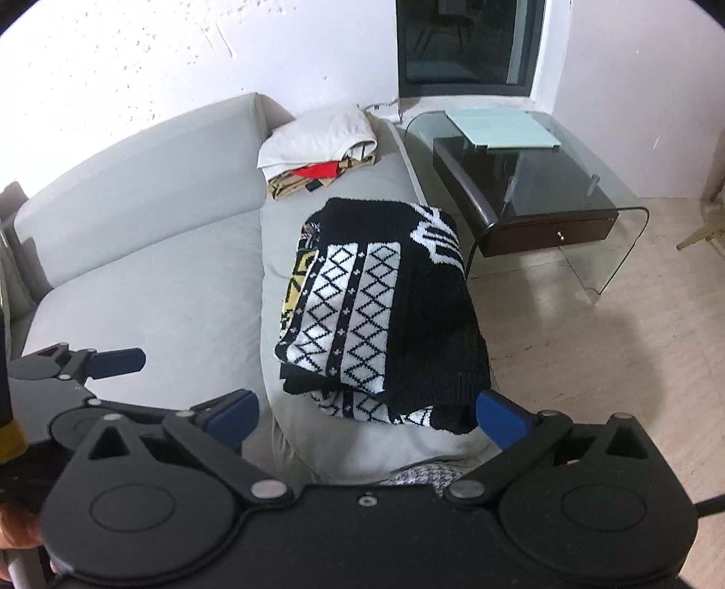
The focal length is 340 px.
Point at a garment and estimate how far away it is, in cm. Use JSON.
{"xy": [381, 336], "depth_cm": 34.0}
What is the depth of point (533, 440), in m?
0.073
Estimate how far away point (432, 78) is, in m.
0.746
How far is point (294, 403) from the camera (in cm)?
42.7
